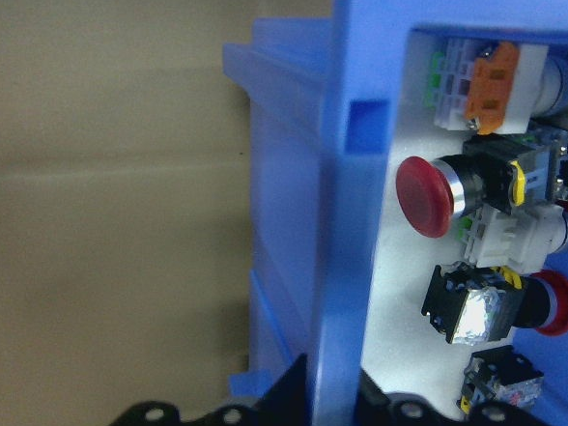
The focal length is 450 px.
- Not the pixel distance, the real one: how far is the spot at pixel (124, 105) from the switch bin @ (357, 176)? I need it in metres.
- ~0.196 metres
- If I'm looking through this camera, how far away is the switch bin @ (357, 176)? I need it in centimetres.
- ~8.8 centimetres
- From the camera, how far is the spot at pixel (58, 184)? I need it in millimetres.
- ~257 millimetres
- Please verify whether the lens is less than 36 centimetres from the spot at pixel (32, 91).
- Yep
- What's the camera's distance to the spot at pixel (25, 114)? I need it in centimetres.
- ~24.2 centimetres
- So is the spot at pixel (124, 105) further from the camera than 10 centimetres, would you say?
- Yep
